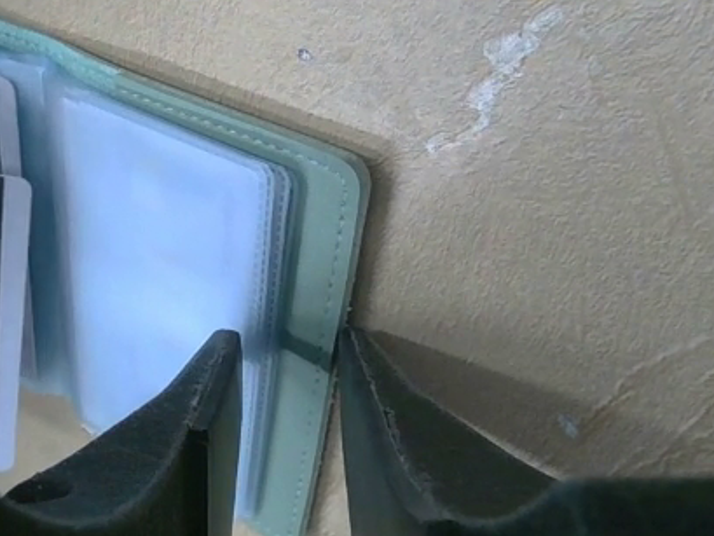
Comparing how far the surface at (309, 48) and the surface at (655, 128) are from the camera, the nearer is the surface at (655, 128).
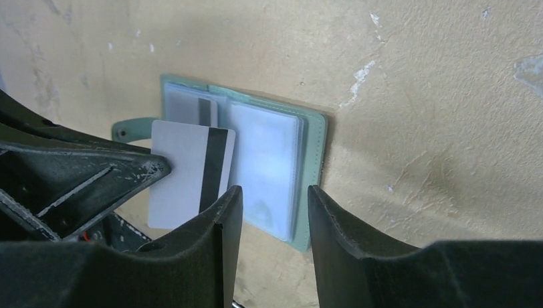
Comparing how far the surface at (53, 209) and the surface at (183, 100) are from the camera, the nearer is the surface at (53, 209).
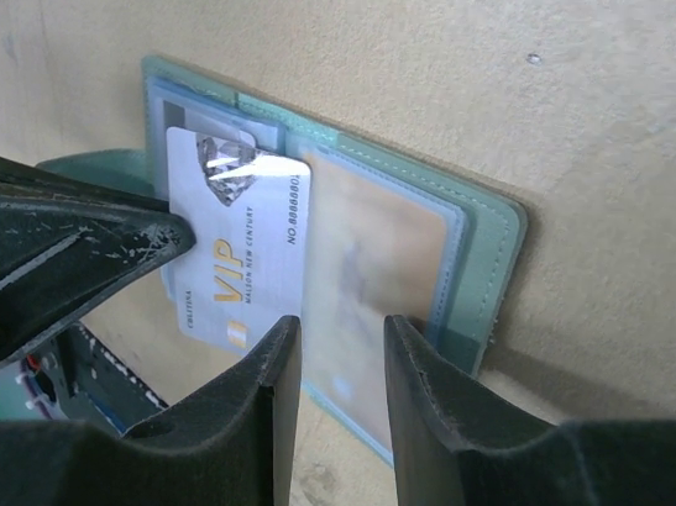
Comparing how far the surface at (214, 284) and the surface at (253, 109) are from the camera, the nearer is the surface at (253, 109).
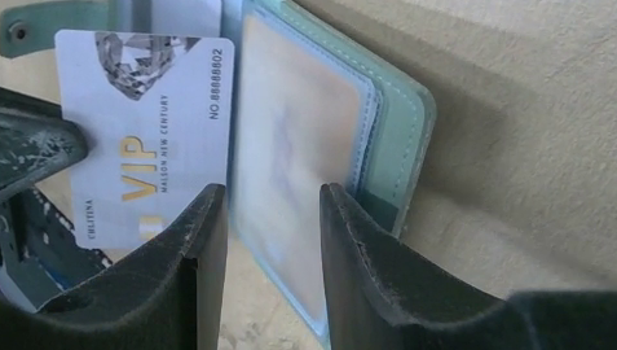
Comparing how far the surface at (449, 140) and the surface at (255, 179) are from the camera, the nearer is the surface at (449, 140).
